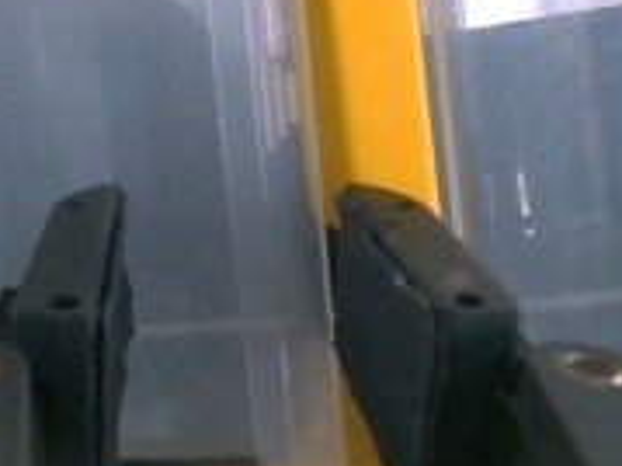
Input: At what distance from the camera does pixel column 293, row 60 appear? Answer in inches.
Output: Close to 3.7 inches.
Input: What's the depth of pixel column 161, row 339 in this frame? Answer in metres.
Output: I'd say 0.098 metres.
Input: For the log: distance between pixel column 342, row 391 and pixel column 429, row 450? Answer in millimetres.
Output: I get 20 millimetres.
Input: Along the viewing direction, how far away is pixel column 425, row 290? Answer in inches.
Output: It's about 2.9 inches away.
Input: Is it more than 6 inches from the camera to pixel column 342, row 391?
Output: no
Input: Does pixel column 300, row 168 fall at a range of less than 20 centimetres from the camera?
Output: yes
